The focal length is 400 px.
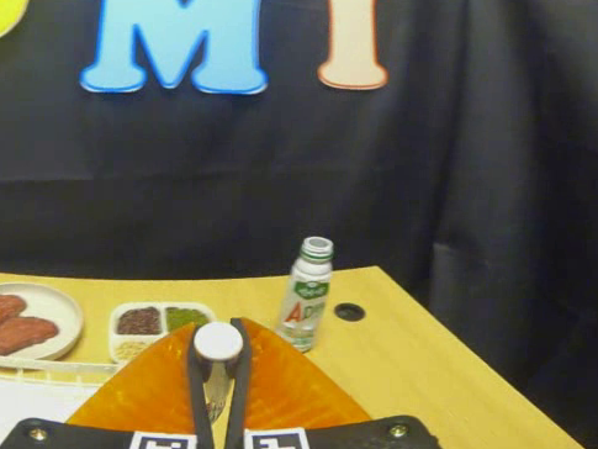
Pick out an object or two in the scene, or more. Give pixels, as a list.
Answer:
- white-tipped spoon [218,343]

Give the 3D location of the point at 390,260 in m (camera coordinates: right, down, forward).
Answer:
(0.251, 0.118, 1.086)

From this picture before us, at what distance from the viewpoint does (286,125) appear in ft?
2.681

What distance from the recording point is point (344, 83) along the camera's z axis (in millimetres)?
843

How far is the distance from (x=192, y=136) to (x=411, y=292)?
80.5 cm

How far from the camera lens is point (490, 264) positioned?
3.095ft

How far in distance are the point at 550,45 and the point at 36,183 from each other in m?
1.149

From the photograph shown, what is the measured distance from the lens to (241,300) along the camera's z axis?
0.655 meters

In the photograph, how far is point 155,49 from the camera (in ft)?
2.119

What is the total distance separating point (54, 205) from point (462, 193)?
37.18 inches

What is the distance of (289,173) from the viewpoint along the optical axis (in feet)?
2.815

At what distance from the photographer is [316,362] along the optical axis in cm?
53.1

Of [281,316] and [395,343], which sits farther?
[395,343]

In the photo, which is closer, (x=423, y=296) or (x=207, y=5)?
(x=207, y=5)

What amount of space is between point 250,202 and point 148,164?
0.766 feet

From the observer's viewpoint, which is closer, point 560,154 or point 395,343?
point 395,343

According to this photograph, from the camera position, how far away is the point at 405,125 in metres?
0.949

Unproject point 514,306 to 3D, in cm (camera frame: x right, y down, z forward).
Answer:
(54.2, 24.9, 88.8)
